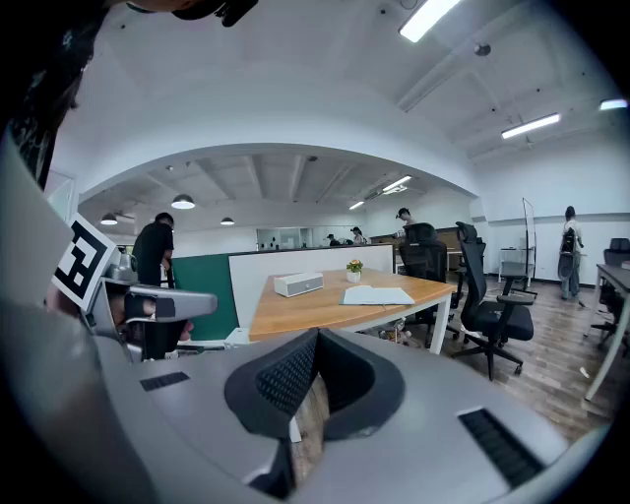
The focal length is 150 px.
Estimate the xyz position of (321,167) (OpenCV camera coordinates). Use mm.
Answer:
(99, -2729, 4278)

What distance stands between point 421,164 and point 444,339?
101.26 inches

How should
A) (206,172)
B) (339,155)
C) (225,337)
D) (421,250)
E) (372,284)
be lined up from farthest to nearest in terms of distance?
1. (206,172)
2. (339,155)
3. (225,337)
4. (421,250)
5. (372,284)

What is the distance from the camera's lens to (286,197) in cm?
565.5

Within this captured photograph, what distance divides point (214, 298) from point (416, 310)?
730 mm

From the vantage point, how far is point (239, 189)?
485.7cm

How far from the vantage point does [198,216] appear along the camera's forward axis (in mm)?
4813

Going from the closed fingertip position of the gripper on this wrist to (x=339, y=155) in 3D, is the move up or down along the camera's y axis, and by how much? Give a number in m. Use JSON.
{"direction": "up", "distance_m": 1.373}

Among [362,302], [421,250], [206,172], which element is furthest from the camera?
[206,172]

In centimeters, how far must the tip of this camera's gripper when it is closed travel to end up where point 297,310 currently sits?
48.6

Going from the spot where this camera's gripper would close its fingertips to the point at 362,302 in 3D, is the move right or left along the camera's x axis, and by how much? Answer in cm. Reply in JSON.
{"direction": "right", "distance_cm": 19.0}

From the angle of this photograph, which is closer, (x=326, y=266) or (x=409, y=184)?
(x=326, y=266)

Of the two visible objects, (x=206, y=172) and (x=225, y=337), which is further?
(x=206, y=172)

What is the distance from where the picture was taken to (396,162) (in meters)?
1.863

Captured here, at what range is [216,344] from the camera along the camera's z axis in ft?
4.117

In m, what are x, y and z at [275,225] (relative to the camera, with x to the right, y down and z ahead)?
(-1.708, -1.140, 5.705)

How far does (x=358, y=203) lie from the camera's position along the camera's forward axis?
6001 millimetres

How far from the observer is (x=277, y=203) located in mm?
5698

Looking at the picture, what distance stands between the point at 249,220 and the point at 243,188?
1217 millimetres

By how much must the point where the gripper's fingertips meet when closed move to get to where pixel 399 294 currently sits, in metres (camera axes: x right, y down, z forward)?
(0.381, 0.133, 0.520)

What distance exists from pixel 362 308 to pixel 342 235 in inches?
230.08

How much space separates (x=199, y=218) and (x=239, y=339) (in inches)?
228.79

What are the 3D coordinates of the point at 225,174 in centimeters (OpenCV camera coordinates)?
(-286.7, -248.6, 386.0)

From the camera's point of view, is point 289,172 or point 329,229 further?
point 329,229

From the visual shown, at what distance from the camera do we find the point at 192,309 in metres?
0.114

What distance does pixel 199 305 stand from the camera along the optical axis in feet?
0.397

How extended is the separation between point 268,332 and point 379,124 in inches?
111.54
